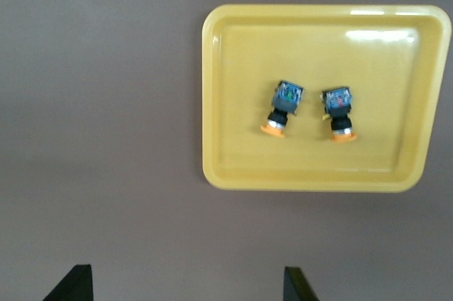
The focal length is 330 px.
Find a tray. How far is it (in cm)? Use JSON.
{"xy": [227, 155], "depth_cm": 51.9}
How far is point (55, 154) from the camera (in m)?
0.53
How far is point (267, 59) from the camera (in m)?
0.47
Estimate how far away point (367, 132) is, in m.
0.50
